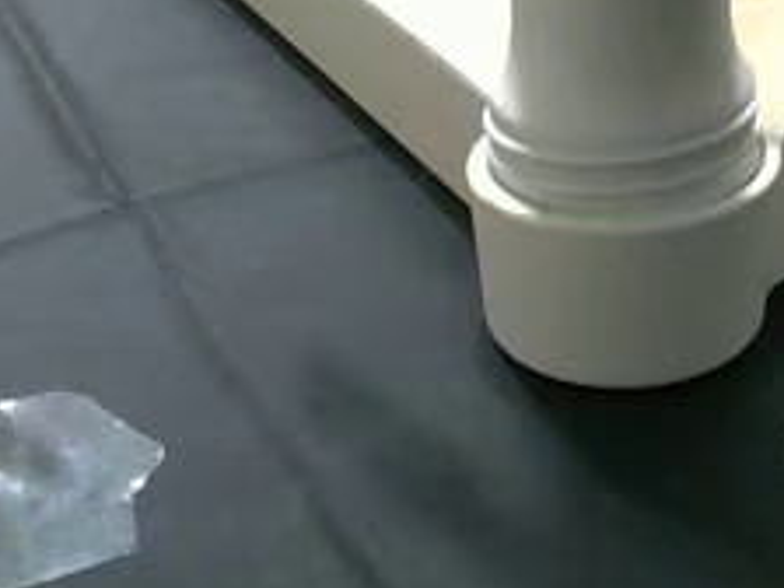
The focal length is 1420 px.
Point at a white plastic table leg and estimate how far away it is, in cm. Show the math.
Pixel: (624, 15)
Opposite edges: (484, 126), (764, 126)
Apparent size = 764 - 484 = 280 px
Actual size ~ 5.0 cm
Depth = focal length * actual size / apparent size = 1420 * 5.0 / 280 = 25.4 cm
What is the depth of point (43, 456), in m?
0.281
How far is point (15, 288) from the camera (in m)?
0.338
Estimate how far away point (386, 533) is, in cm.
24.6
